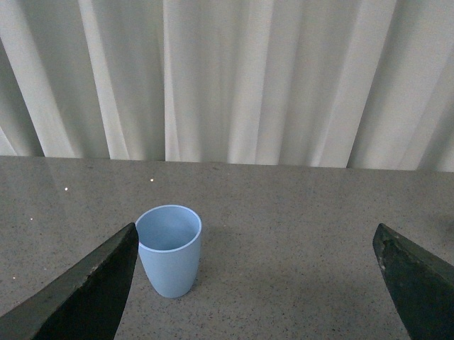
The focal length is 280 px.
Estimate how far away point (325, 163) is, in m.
0.68
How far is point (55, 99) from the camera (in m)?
0.60
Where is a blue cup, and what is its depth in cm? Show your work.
Position in the image: (169, 229)
Endpoints: (168, 205), (168, 297)
Span in the image = 297 - 205 = 92 px
Physical span ≈ 11.8 cm
Distance from the camera = focal length * physical span / span in the image = 280 * 11.8 / 92 = 35.9 cm
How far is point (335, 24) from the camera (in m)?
0.52
